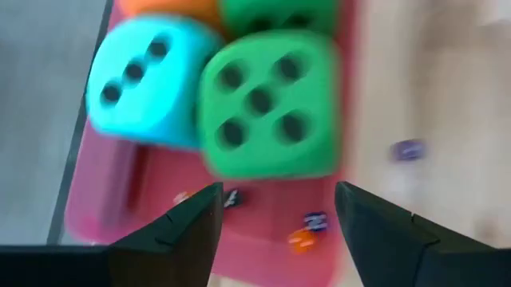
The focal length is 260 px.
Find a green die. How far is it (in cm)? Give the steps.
Location: (270, 126)
Opposite edges: (268, 32), (270, 177)
Size in the image = √((270 - 268)² + (177 - 32)²) = 145 px
Actual size ≈ 7.9 cm
Distance = focal length · actual size / size in the image = 260 · 7.9 / 145 = 14.2 cm
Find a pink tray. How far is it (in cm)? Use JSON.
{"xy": [130, 178], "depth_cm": 22.6}
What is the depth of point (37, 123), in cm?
150.4
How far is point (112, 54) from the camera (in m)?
0.166
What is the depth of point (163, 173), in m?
0.235
